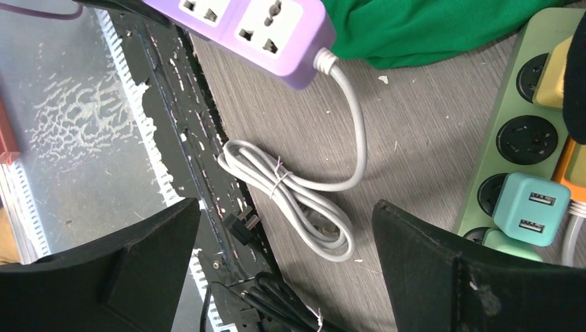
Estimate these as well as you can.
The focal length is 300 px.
> Operator check: the teal plug @ (533,198) left or right of TCP? Tell me briefly.
My answer: right.
> What's the spacing between the jaw tips and the yellow plug @ (548,97) (inches)? Tell me briefly.
Approximately 7.3 in.
> Does the green cloth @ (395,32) sit on the left-hand side of the gripper in this picture? Write 1 for yes and 0 for no.
0
> Find the depth of the green cloth. Answer in inches. Answer in a sentence.
The depth is 9.6 in.
